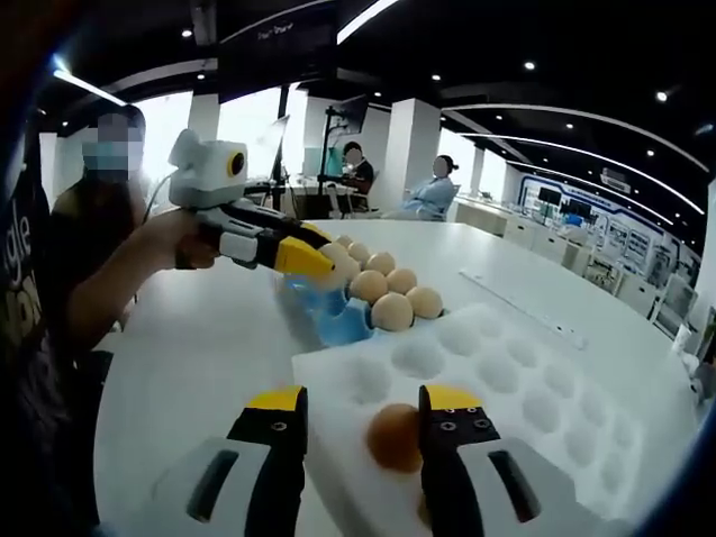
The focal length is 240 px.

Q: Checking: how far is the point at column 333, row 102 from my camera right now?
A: 13.3 feet.
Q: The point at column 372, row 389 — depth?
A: 0.5 feet.
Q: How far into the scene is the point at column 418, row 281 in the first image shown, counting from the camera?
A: 1.3 feet.
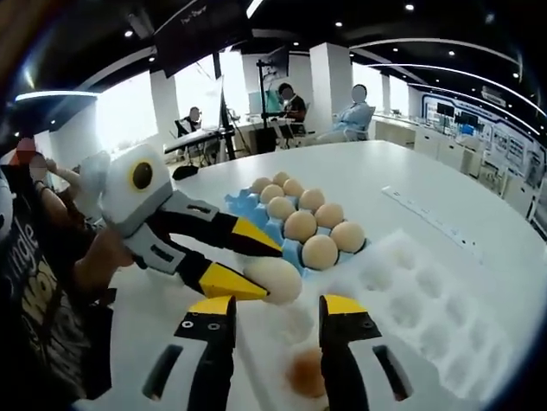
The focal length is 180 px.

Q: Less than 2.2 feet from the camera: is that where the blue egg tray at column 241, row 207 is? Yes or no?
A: Yes.
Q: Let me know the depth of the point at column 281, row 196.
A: 0.9 feet.
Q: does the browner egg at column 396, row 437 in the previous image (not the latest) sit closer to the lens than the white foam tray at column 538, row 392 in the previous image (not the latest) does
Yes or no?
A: Yes.
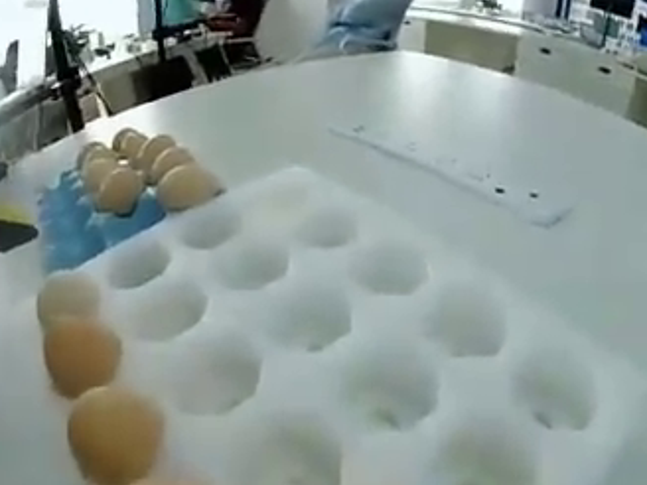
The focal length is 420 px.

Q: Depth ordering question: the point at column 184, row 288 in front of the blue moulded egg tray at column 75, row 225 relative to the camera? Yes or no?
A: Yes.
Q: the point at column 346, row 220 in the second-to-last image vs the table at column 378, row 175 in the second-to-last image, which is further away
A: The table at column 378, row 175 in the second-to-last image.
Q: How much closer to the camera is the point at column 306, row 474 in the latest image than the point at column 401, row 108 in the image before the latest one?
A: 15.3 feet.
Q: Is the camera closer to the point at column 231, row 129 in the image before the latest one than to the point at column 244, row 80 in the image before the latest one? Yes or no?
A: Yes.
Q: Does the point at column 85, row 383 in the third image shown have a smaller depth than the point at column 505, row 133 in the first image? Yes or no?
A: Yes.
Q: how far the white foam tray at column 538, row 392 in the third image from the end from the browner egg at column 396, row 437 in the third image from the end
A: 0.5 feet.
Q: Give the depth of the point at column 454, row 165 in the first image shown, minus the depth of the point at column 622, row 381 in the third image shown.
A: 6.4 feet.
